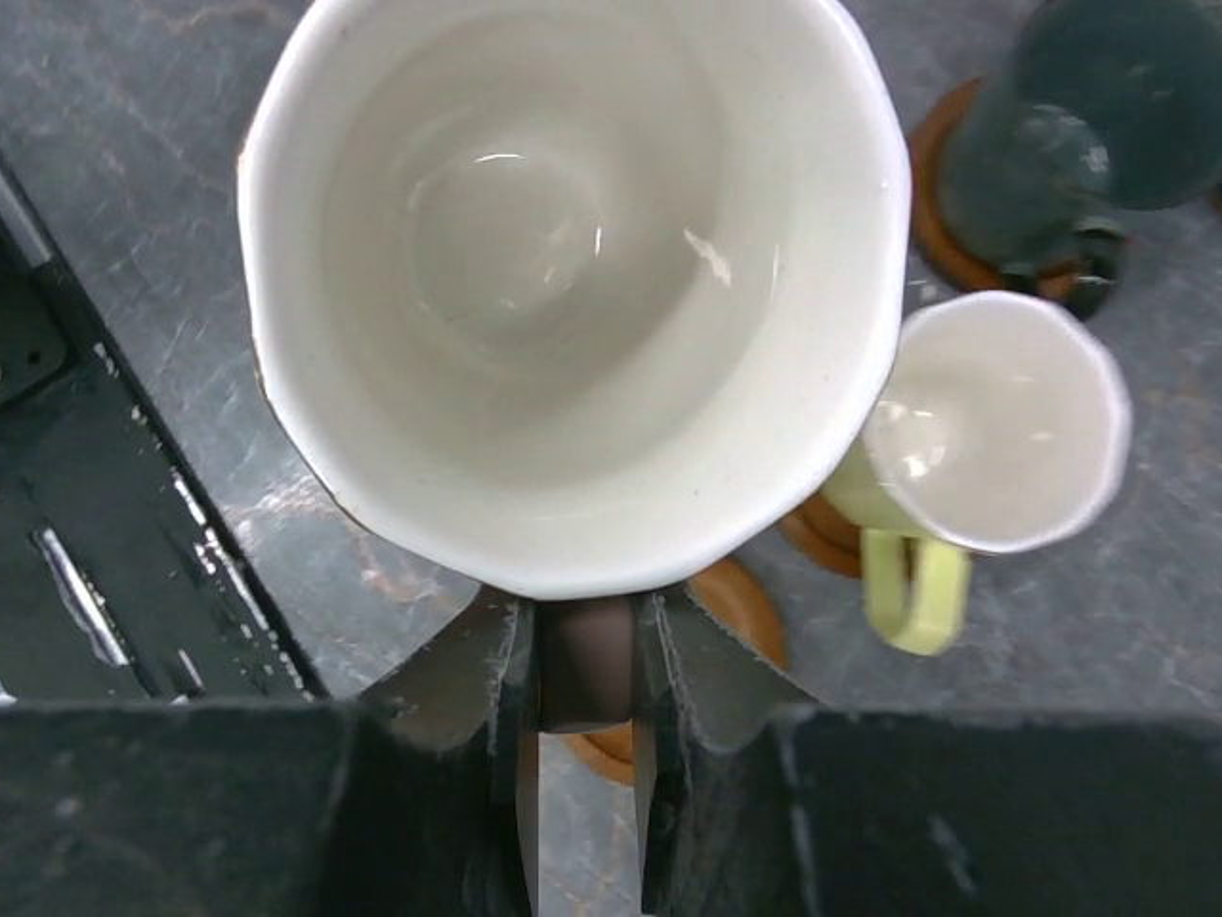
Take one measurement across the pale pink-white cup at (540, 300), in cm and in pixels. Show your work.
True size ≈ 7.6 cm
Opposite edges: (249, 300), (900, 300)
Size in pixels = 900 - 249 = 651 px
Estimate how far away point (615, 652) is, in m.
0.119
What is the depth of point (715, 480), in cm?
11.3
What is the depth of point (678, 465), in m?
0.116
